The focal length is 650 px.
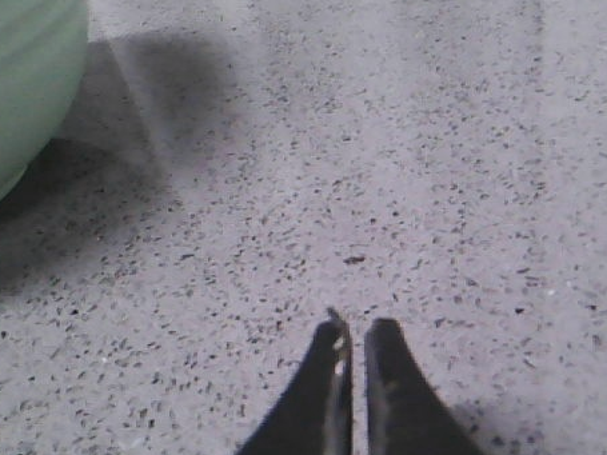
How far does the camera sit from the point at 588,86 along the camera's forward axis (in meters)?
0.24

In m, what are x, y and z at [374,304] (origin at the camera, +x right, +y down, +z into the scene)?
(0.019, 0.021, 0.179)

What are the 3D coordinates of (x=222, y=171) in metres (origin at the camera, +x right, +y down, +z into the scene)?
(-0.030, -0.021, 0.246)

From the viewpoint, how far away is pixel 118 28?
0.39 m

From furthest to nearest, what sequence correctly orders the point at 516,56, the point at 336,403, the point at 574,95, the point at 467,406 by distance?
the point at 516,56, the point at 574,95, the point at 467,406, the point at 336,403

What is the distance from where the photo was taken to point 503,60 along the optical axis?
10.37 inches

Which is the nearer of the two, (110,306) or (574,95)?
(110,306)

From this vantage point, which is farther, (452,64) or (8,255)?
(452,64)

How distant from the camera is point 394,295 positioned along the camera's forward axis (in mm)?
180

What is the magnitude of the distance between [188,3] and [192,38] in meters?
0.06

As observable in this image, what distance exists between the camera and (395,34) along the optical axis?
0.30m

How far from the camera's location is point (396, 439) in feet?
0.25

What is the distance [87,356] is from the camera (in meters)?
0.19

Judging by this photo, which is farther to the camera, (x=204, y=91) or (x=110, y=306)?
(x=204, y=91)

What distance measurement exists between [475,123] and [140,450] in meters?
0.15

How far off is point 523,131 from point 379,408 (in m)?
0.16

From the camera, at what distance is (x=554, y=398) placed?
0.479 ft

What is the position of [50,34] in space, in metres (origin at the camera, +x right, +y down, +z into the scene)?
(-0.082, -0.063, 0.217)

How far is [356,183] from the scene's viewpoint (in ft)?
0.73

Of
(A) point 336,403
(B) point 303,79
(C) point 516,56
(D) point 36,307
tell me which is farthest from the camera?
(B) point 303,79

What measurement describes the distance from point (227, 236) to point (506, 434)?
109 millimetres

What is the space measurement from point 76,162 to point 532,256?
186 mm

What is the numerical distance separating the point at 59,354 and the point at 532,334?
5.09 inches
